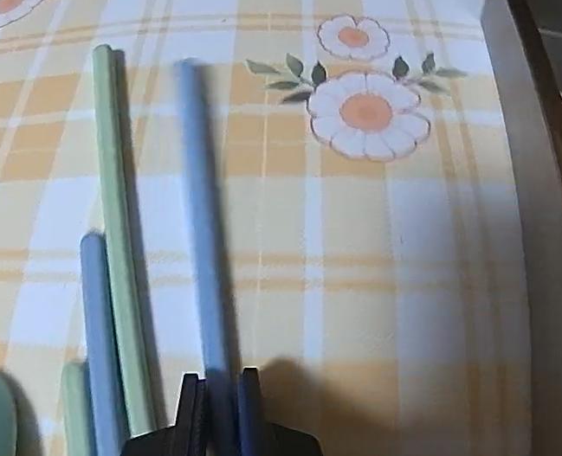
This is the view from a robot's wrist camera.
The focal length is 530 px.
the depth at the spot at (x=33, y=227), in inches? I'd say 5.9 in.
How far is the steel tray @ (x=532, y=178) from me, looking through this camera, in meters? Roughly 0.133 m from the viewpoint.
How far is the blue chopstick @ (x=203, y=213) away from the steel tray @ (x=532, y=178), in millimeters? About 92 mm, straight-line.
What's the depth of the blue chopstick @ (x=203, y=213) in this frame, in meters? The depth is 0.151 m.
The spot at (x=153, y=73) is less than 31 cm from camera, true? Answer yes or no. yes
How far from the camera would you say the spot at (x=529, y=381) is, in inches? It's 4.9 in away.
